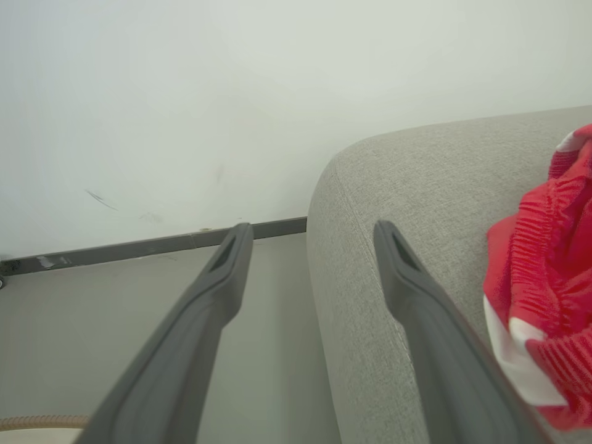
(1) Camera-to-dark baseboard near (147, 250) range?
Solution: Its depth is about 30.3 inches.
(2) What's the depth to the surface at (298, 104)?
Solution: It's 23.7 inches away.
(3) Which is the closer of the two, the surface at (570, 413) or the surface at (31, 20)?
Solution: The surface at (570, 413).
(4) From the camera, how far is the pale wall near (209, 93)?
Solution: It's about 22.3 inches away.
